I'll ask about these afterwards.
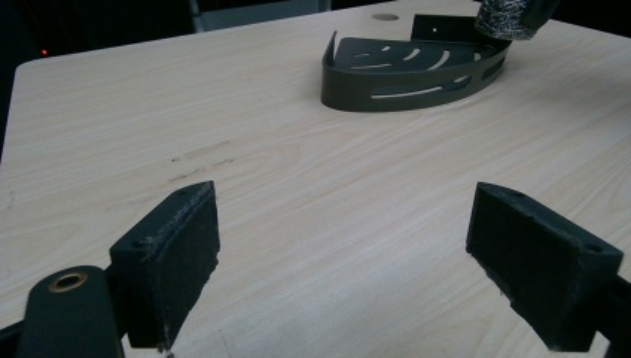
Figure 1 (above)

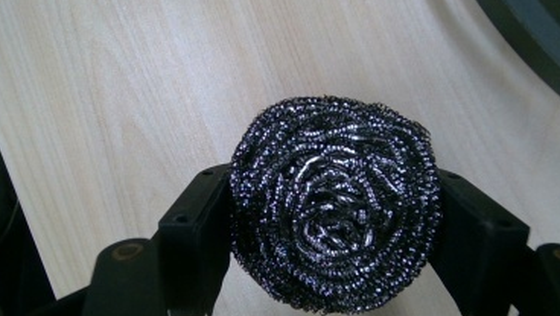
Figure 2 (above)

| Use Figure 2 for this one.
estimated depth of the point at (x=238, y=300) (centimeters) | 15.8 |
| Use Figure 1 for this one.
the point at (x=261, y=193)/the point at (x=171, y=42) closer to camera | point at (x=261, y=193) |
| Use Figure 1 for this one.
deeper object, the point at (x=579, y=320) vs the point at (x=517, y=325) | point at (x=517, y=325) |
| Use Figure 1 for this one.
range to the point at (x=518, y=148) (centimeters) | 28.0 |
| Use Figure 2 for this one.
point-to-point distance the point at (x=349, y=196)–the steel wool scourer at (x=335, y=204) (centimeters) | 0.3 |
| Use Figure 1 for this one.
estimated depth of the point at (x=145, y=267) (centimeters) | 6.4 |
